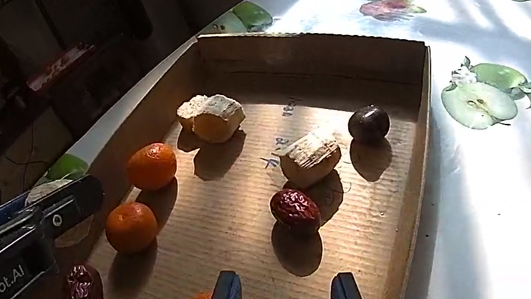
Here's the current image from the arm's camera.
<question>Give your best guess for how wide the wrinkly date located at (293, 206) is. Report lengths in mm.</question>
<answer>19mm</answer>
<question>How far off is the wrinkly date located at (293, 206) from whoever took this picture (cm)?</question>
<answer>19cm</answer>
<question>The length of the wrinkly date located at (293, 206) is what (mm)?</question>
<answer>30mm</answer>
